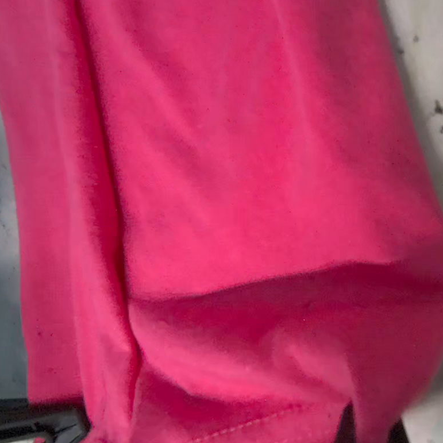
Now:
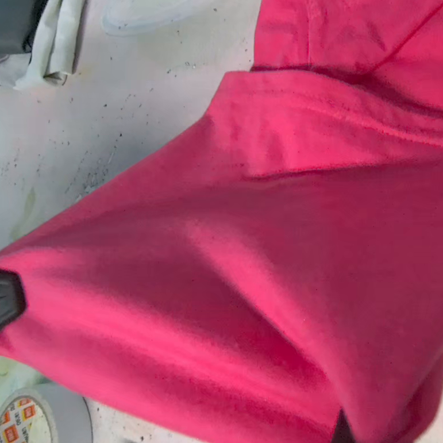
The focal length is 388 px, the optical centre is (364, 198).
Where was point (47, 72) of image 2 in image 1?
out of view
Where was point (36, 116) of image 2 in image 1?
out of view
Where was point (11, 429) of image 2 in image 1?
out of view
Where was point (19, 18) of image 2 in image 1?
out of view
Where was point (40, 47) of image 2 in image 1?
out of view
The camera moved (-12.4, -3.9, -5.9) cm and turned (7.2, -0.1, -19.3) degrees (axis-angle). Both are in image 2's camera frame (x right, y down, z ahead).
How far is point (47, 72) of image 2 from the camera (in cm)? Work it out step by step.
Match in image 1: out of view, so can't triangulate
Depth: about 38.6 cm
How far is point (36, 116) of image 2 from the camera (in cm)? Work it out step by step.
Match in image 1: out of view, so can't triangulate
Depth: about 40.8 cm
